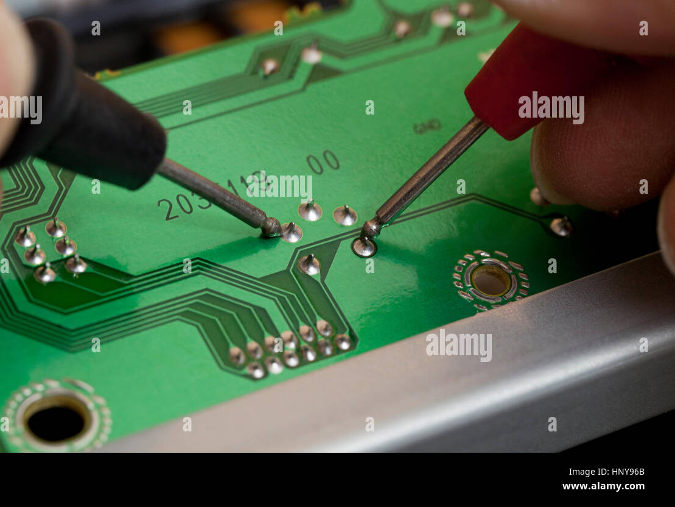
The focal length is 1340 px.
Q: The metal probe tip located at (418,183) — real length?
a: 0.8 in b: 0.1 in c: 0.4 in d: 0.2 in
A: a
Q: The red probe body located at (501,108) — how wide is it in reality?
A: 0.3 in
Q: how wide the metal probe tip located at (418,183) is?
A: 0.1 in
